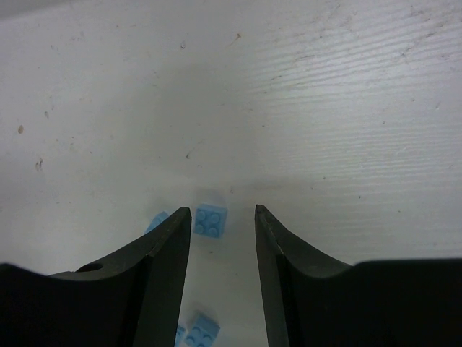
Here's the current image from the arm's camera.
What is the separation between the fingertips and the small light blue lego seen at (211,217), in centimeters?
about 2.2 cm
